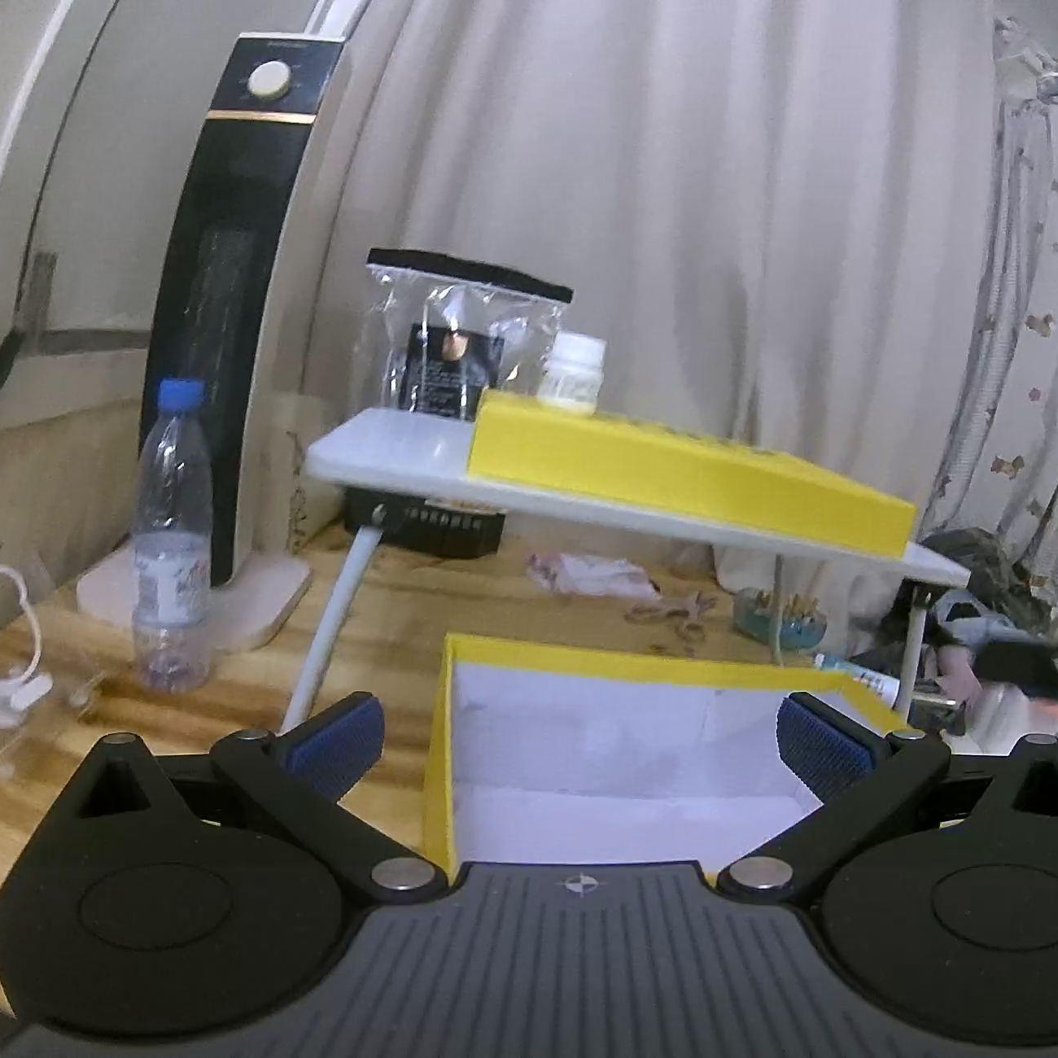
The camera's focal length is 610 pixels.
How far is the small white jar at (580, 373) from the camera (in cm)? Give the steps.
Real size ≈ 3.7 cm
Edges: (544, 364), (601, 379)
Apparent size = √((601 - 544)² + (379 - 364)²) = 59 px
Distance from the camera = focal length × real size / apparent size = 610 × 3.7 / 59 = 38.3 cm
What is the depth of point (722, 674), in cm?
39.3
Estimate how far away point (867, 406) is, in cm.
94.5
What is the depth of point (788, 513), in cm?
35.0
